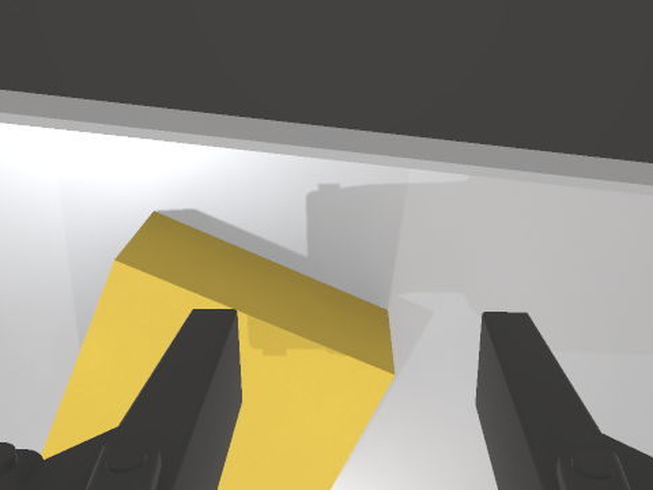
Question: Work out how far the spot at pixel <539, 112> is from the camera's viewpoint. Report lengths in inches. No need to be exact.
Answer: About 38 inches

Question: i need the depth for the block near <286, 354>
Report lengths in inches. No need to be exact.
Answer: About 6 inches

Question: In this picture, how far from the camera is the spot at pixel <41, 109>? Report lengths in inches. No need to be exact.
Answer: About 7 inches

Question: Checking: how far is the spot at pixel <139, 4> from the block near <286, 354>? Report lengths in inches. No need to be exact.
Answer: About 34 inches

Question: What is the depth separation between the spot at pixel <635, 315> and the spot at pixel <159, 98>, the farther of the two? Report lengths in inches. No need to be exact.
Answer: About 31 inches

